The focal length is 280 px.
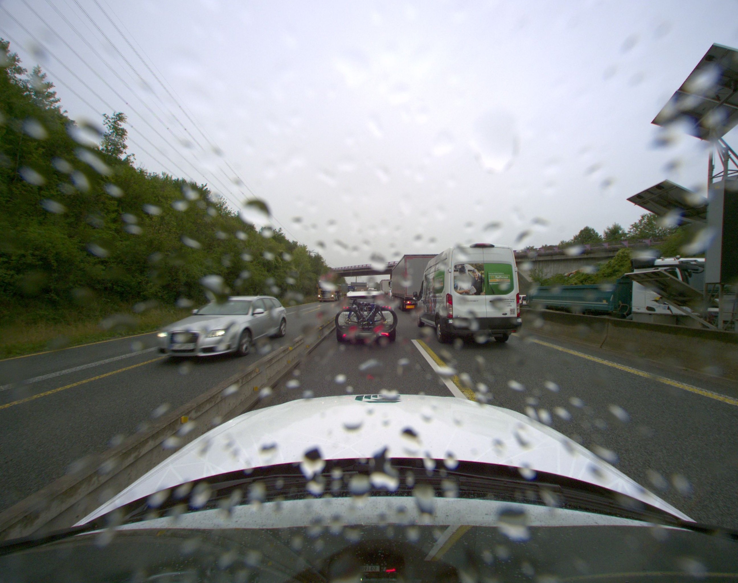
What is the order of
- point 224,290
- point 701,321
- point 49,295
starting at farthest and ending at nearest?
point 224,290
point 49,295
point 701,321

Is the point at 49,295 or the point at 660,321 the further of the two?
the point at 49,295

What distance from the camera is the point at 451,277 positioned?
7.26 meters

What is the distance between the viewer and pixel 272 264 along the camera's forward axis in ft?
121

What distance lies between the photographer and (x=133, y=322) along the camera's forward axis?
1210cm

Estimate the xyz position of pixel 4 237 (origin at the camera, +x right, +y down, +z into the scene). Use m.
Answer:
(-12.99, -1.81, 9.72)

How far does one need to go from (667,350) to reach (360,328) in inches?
261

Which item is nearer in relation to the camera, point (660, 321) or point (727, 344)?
point (727, 344)

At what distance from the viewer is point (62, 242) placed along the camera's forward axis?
10.9 m

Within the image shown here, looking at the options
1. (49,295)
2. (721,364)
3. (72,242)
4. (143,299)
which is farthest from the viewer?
(143,299)

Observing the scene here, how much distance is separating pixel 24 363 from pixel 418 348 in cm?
910

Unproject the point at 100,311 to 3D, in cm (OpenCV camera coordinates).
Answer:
(-1262, 100, 1275)

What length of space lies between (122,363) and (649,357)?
1154 cm

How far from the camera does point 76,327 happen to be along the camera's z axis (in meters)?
11.3

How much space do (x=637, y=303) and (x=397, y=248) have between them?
12.1 metres

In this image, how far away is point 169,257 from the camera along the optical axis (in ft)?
63.6

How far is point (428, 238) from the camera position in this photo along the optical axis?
60.2 ft

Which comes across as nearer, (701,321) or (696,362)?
(696,362)

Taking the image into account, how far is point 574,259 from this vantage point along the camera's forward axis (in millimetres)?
45986

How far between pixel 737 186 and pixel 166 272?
2264cm

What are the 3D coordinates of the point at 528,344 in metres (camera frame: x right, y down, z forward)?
(4.26, 1.50, 7.64)

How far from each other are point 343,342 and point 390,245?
12.2 meters

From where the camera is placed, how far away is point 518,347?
7.22m
